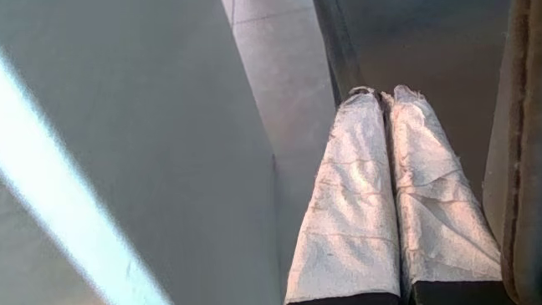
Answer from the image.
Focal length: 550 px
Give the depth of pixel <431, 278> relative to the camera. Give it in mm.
Looks like 79 mm.
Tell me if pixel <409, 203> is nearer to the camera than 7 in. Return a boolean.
True
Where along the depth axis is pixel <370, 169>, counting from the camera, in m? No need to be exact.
About 0.10 m from the camera.
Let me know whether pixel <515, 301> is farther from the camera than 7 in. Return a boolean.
False
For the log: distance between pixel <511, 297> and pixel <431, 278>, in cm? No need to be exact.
~1 cm
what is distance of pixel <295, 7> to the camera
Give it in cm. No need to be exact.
Roughly 169 cm.
